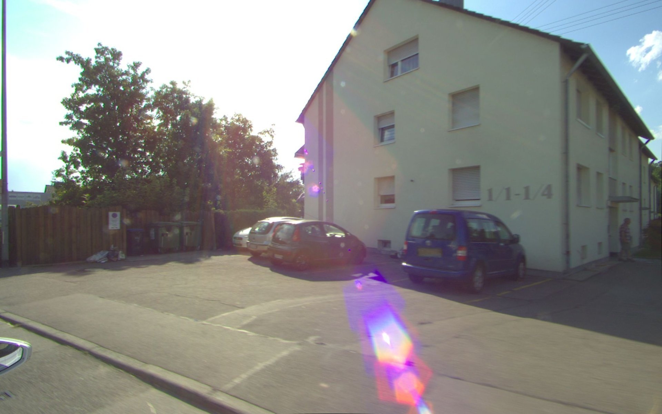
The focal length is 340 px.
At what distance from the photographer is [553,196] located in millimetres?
9937

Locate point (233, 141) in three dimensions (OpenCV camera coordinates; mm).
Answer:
(-8449, -5993, 29286)

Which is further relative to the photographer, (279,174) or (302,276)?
(279,174)

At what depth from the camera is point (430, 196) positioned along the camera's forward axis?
1301 cm

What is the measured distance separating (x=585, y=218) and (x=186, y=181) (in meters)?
21.5

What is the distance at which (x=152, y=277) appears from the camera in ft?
28.2

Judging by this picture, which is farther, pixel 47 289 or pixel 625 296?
pixel 625 296

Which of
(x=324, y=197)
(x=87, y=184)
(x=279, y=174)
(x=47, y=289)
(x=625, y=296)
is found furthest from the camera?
(x=279, y=174)

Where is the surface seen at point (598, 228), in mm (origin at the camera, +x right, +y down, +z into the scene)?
(10153, 564, 12855)

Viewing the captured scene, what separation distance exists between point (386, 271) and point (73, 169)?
2351cm

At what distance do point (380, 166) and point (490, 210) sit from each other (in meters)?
5.12

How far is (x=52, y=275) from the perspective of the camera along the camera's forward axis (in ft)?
28.4

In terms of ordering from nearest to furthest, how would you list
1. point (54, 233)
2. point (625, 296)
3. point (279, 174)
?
point (625, 296)
point (54, 233)
point (279, 174)

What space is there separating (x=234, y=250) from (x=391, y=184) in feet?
25.2

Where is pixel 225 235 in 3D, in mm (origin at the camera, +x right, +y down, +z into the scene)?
(-4973, 979, 15915)

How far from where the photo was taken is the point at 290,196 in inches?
1216

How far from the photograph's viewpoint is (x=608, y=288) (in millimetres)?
9049

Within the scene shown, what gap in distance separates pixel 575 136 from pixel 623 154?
28.4ft

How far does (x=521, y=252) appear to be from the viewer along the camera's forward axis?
31.4 ft

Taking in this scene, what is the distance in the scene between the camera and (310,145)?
18.7 metres

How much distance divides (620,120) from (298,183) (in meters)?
22.7

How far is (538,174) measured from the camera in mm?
10240

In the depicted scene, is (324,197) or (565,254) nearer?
(565,254)
